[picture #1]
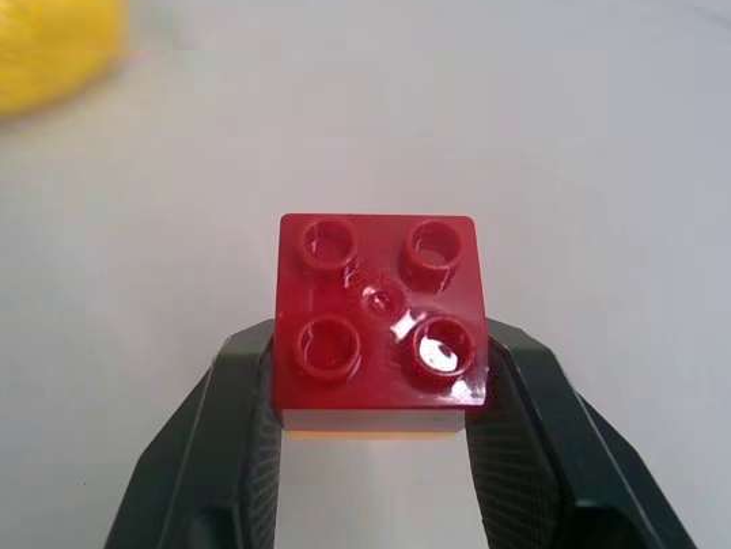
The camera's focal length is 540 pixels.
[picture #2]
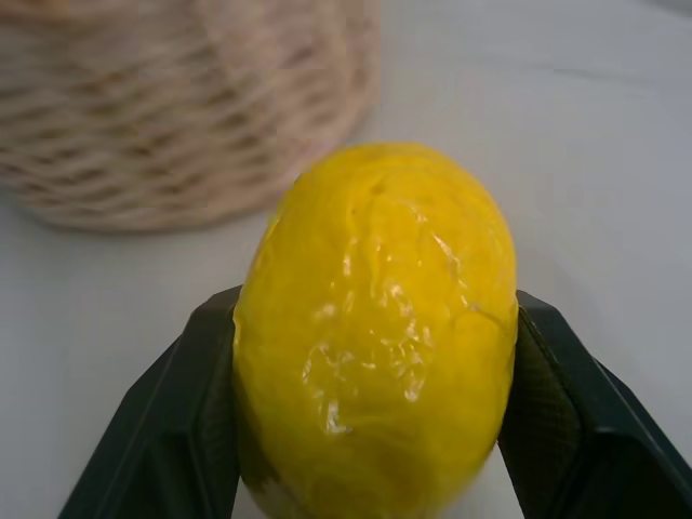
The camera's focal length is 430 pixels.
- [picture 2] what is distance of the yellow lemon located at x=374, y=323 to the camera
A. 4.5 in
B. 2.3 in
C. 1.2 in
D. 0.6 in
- B.
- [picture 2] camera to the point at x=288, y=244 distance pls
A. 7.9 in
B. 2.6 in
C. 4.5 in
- B.
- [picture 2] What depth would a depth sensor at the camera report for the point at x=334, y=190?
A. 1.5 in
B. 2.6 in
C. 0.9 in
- B.
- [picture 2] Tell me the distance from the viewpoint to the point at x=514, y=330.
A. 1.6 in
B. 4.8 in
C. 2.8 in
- C.
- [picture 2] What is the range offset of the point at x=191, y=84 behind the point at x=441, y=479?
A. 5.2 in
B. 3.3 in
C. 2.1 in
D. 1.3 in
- C.
